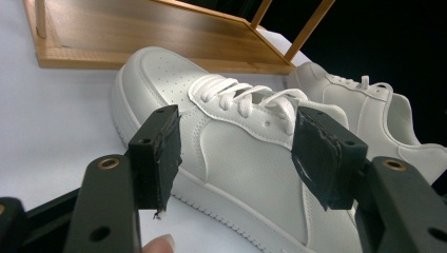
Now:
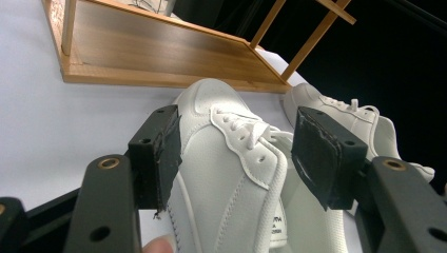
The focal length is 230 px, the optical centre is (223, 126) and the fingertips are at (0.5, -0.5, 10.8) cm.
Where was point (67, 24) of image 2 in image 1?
[37, 1]
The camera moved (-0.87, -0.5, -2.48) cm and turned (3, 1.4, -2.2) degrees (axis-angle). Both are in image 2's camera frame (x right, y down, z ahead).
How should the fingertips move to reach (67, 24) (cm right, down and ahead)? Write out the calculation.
In image 1: (37, 1)
Lens distortion: small
Without the rotation = (37, 1) rotated by (-3, -1.4, 2.2) degrees = (38, 7)
Disparity in x = 38 - 67 = -29 px
Pixels from centre = 38 - 223 = -185 px
Depth = (focal length × move right - pixels from centre × move ahead) / disparity = (230 × (-0.87) - (-185) × (-2.48)) / (-29) = (-200.1 - 458.8) / (-29) = -658.9 / (-29) = 22.7 cm
Right of the camera ≈ -15.6 cm
Down from the camera ≈ -10.2 cm
From the fingertips = (right, down, depth) - fingertips = (-15.6, -10.2, 22.7) - (0.5, -0.5, 10.8) = (-16.1, -9.7, 11.9) cm
If I closed now, would that point be between the fingertips? no
